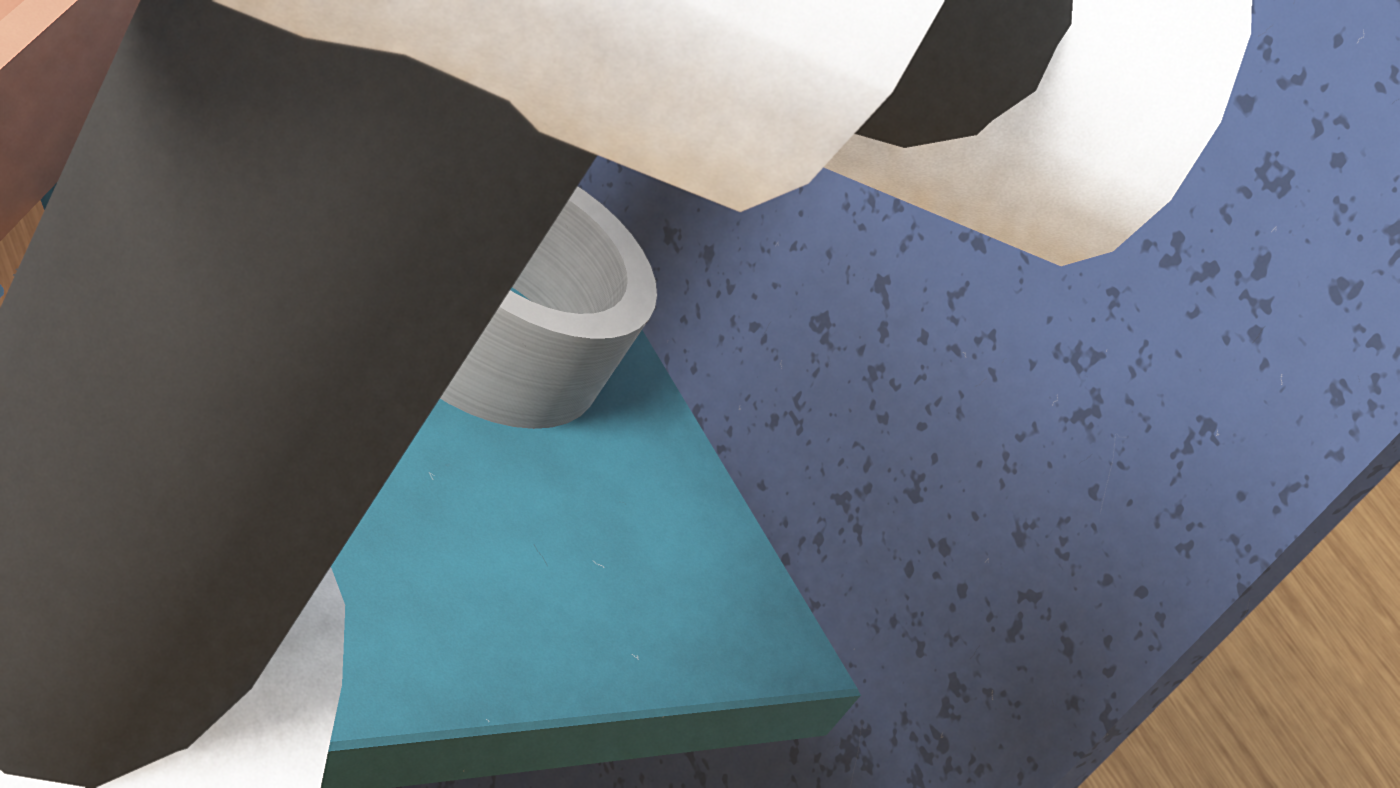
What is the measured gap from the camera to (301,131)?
1.073ft

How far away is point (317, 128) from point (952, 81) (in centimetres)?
17.7

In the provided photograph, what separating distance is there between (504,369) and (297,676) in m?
0.346

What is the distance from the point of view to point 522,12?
0.300 meters

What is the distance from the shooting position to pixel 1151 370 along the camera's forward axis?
0.912 meters

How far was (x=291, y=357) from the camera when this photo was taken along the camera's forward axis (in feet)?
1.163

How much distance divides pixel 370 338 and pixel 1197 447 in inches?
23.53

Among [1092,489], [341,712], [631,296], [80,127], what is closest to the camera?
[341,712]

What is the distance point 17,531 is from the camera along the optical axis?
0.388m

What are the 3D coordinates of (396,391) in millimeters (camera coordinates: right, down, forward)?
(-51, 0, 371)

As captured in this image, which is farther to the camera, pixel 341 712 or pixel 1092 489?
pixel 1092 489

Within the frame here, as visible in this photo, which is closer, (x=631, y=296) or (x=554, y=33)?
(x=554, y=33)

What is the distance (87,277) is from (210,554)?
0.183 ft

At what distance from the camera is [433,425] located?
0.789 meters

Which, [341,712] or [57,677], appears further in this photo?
[341,712]

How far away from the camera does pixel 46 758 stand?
42.1 cm

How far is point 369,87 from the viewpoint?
1.049ft

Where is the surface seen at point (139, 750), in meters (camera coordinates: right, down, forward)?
(-0.109, 0.069, 0.426)

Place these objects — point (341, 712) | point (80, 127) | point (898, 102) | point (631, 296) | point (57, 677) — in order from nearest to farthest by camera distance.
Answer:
point (57, 677)
point (898, 102)
point (341, 712)
point (80, 127)
point (631, 296)

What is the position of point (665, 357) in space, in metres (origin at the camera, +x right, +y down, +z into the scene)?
(-0.018, -0.019, 1.147)

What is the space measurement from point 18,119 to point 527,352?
0.202 m

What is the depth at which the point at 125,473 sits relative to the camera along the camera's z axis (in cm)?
37.3

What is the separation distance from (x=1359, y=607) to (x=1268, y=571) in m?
1.558
